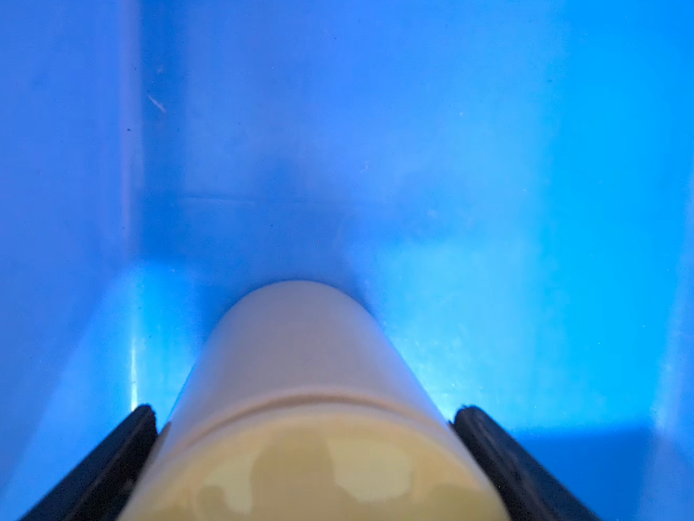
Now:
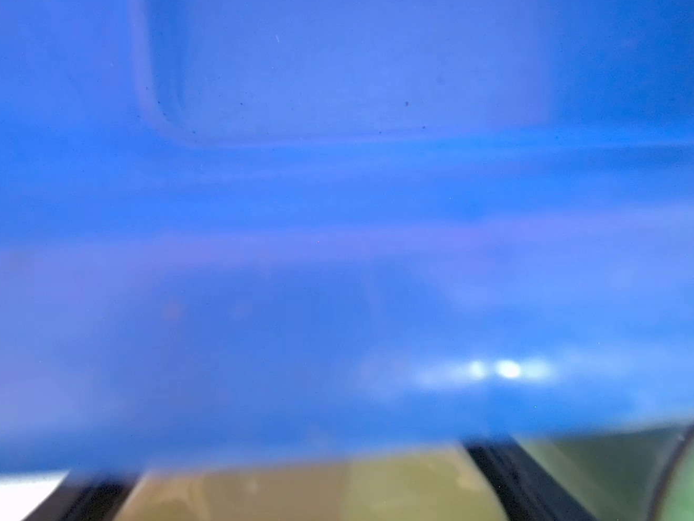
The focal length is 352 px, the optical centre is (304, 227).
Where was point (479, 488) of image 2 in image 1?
moved
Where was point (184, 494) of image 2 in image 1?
moved
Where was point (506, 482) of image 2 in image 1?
on the gripper
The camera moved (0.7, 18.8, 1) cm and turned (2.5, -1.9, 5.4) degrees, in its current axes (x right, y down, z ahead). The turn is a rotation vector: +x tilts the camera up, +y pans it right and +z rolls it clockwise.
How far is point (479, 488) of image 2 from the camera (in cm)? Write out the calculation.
In image 1: it moved, so can't triangulate
Estimated depth ≈ 6.6 cm
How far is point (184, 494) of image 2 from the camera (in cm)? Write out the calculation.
In image 1: it moved, so can't triangulate
Estimated depth ≈ 7.0 cm
